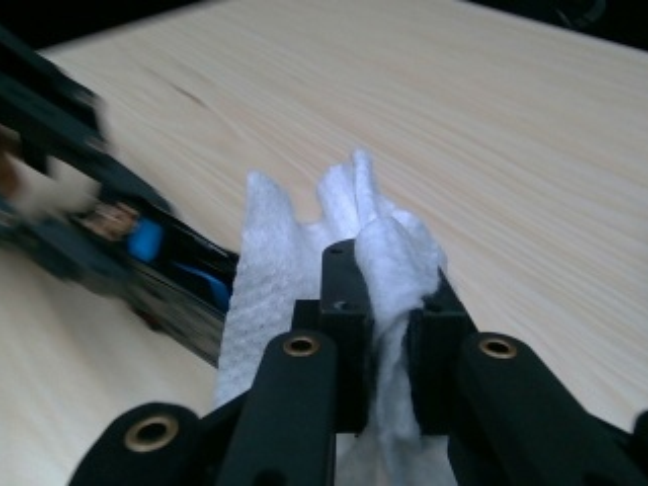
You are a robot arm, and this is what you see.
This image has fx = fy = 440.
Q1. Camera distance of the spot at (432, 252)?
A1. 3.8 in

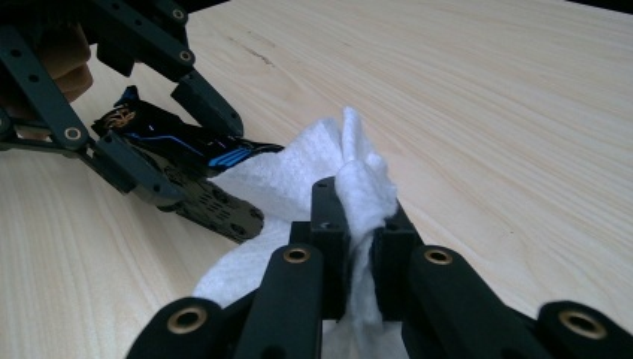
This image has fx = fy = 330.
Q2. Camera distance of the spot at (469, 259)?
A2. 6.6 in

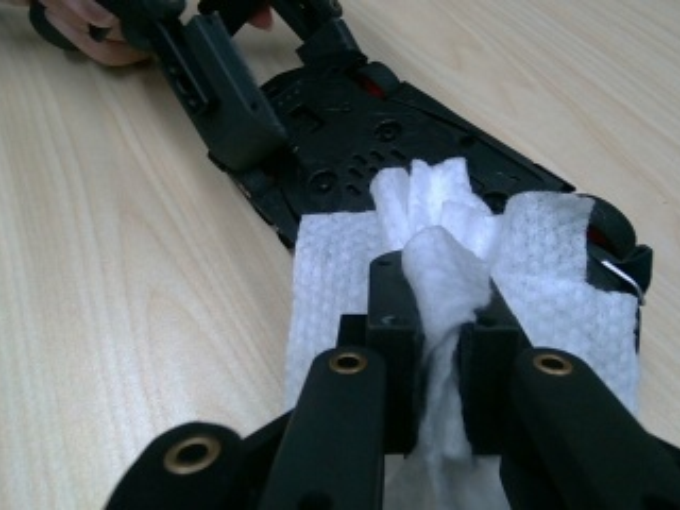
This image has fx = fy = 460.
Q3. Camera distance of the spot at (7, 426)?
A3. 5.2 in

